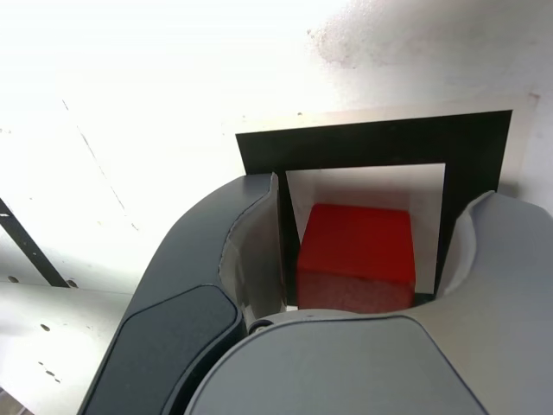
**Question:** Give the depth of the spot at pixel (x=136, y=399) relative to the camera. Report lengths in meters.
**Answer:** About 0.058 m

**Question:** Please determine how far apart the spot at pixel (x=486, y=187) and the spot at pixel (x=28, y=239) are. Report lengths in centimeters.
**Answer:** About 27.1 cm

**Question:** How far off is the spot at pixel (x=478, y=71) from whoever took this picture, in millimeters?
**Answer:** About 104 mm

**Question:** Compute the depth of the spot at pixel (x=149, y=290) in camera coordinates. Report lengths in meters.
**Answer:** About 0.078 m

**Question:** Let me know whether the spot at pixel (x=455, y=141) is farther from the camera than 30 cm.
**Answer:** No

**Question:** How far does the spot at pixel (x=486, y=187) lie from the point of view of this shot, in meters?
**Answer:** About 0.124 m

